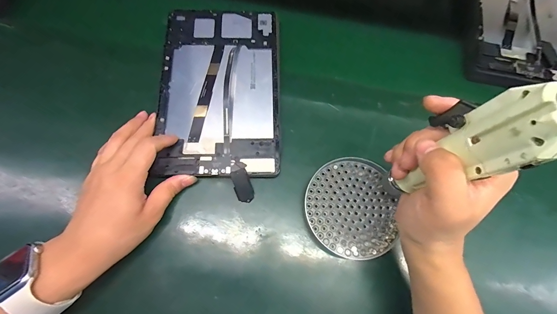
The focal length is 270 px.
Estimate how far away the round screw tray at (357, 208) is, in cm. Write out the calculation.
Edge pixels: (351, 156), (351, 259)
Actual size ≈ 12.1 cm
Size in pixels = 259 - 156 = 103 px
Distance from the camera = focal length · actual size / size in pixels = 270 · 12.1 / 103 = 31.7 cm
